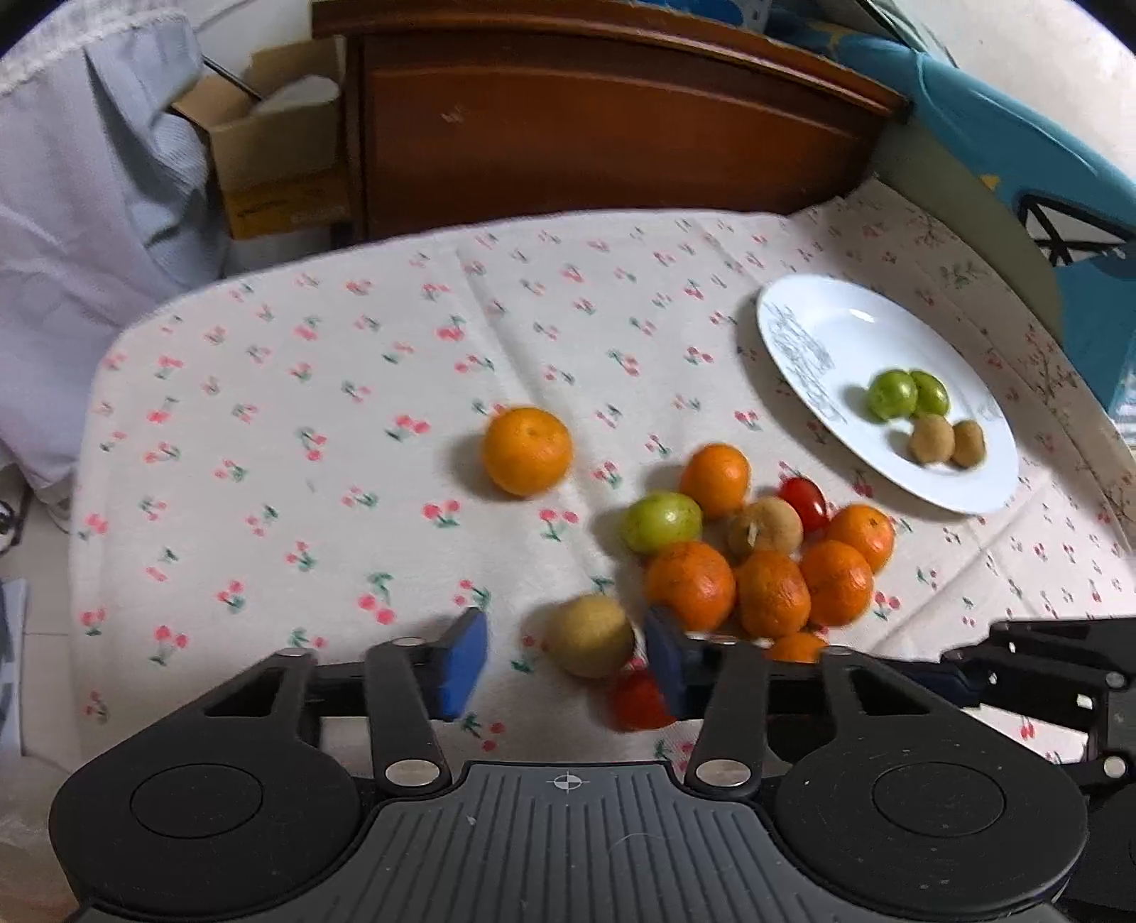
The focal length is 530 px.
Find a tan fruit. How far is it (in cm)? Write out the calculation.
Pixel: (591, 636)
Opposite edges: (549, 660), (629, 620)
Span in the image = sqrt((629 - 549)^2 + (660 - 620)^2) = 89 px
Physical span ≈ 2.8 cm
Depth = focal length * physical span / span in the image = 530 * 2.8 / 89 = 16.7 cm
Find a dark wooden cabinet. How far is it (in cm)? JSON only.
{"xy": [604, 143], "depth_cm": 33.9}
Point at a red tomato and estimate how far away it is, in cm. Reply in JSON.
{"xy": [640, 700], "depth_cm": 15.1}
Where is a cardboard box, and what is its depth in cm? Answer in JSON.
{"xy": [277, 178], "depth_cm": 38.2}
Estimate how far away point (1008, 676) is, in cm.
11.9
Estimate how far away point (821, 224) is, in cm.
40.3
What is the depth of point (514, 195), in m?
0.361
